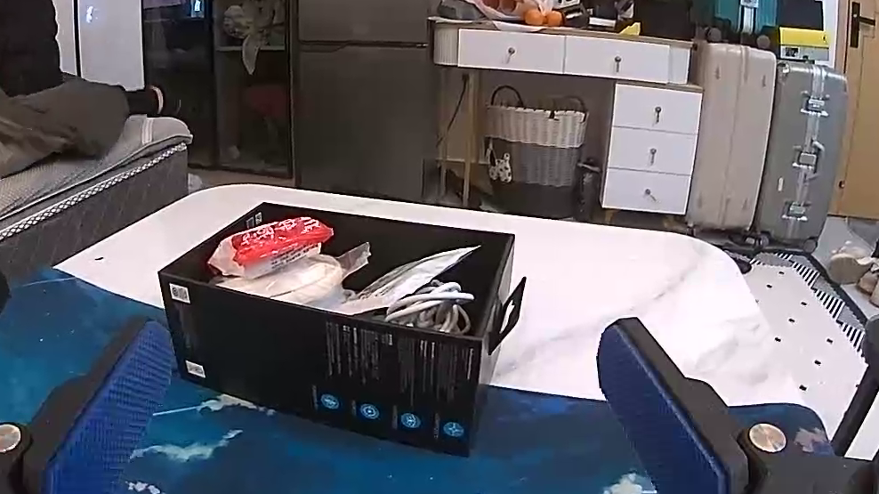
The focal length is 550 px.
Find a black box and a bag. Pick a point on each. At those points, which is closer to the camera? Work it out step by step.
Black box: pixel (366, 376), depth ≈ 27.9 cm
Bag: pixel (535, 147), depth ≈ 235.6 cm
Depths: 27.9 < 235.6
Closer to the camera: black box
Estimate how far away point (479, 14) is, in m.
2.223
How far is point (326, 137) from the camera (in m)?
2.491
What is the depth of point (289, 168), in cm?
281.8
